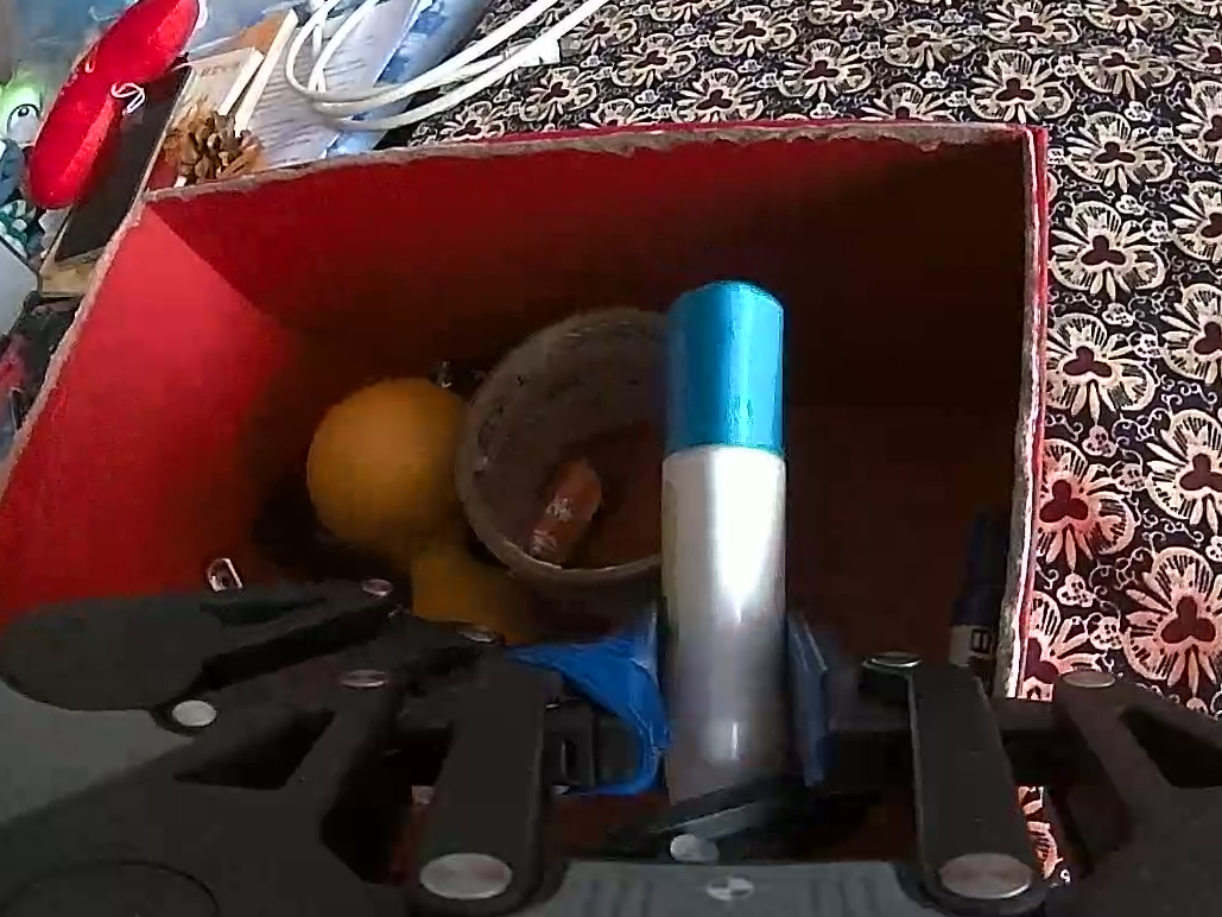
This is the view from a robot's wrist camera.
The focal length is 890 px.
> Moving the blue cap located at (723, 327) horizontally to reach the box located at (242, 305): right or left?
left
> Is the blue cap located at (723, 327) broader than 0.7cm? True or false?
true
> in terms of distance from the camera, is the box located at (242, 305) farther or closer than the blue cap located at (723, 327)?
farther
